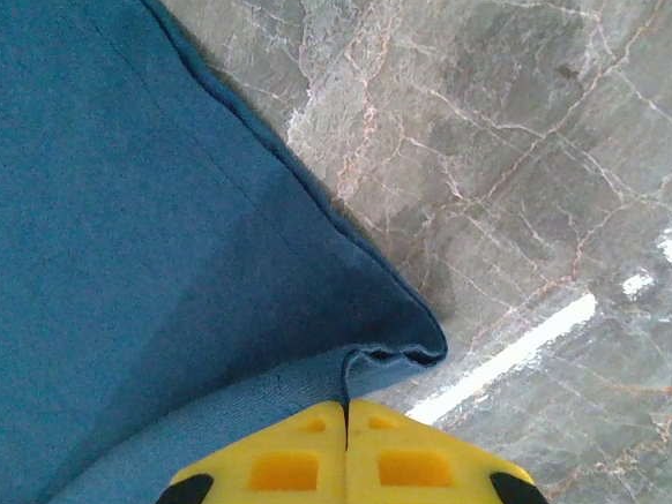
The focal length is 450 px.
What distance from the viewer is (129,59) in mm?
154

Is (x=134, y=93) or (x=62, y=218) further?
(x=62, y=218)

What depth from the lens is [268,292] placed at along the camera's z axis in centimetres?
17.2

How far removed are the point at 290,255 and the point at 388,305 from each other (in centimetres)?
3.9

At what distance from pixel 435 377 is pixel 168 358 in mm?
117

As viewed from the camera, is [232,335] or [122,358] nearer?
[232,335]

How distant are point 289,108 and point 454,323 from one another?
0.295 ft

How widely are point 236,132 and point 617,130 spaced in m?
0.11

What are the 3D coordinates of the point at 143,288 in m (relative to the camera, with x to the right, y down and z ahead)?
(-0.080, 0.015, 0.190)

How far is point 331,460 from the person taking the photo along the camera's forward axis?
0.07 metres

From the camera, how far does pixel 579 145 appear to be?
0.12 metres

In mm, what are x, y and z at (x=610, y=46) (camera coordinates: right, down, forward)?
(68, -51, 109)

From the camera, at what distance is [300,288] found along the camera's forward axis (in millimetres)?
167

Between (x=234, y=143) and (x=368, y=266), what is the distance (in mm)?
62

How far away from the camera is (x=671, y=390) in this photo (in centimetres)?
13.7

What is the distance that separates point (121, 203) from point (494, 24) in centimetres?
14.5

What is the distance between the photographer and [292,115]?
0.14 metres

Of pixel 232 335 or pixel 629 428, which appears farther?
pixel 232 335

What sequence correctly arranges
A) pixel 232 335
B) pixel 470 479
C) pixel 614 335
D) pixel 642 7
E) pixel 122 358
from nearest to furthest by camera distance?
pixel 470 479, pixel 642 7, pixel 614 335, pixel 232 335, pixel 122 358

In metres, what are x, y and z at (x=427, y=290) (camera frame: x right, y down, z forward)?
(0.031, 0.013, 0.152)

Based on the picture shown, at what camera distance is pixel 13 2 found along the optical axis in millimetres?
159

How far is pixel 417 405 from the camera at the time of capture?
0.567ft

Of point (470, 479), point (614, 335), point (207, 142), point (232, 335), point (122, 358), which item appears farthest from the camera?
point (122, 358)
